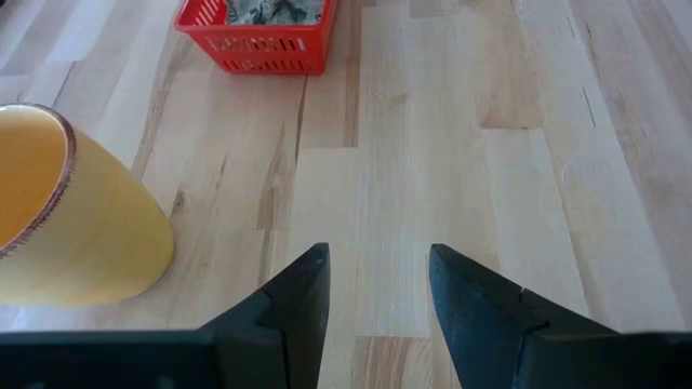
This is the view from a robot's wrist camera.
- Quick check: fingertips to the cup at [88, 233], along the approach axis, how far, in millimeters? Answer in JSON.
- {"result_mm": 42}
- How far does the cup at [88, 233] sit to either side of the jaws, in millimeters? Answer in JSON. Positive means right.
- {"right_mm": -126}
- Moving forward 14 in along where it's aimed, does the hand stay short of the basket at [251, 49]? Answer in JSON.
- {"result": false}
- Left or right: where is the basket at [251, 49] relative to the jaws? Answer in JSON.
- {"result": "left"}
